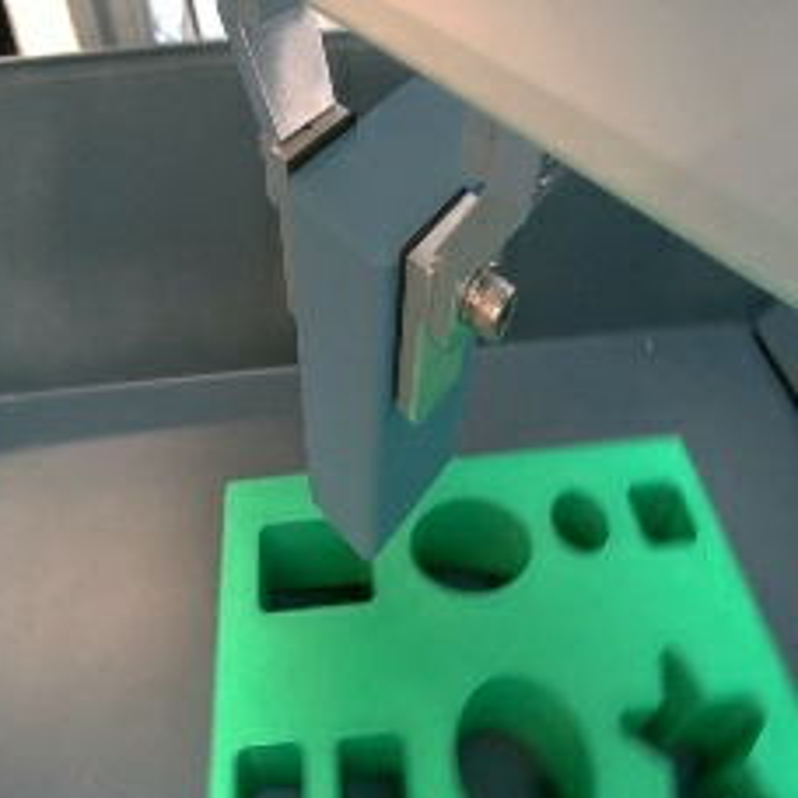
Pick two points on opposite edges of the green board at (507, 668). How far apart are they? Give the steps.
True size ≈ 22.6 cm
Opposite edges: (218, 668), (782, 668)
Size in pixels = 782 − 218 = 564 px
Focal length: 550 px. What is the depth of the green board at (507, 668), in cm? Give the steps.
Distance from the camera = focal length × true size ÷ size in pixels = 550 × 22.6 ÷ 564 = 22.0 cm
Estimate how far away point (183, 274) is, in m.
0.338
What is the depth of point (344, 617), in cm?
23.2
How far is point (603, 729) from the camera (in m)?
0.207
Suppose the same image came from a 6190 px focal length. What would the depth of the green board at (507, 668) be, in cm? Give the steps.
Distance from the camera = focal length × true size ÷ size in pixels = 6190 × 22.6 ÷ 564 = 248.0 cm
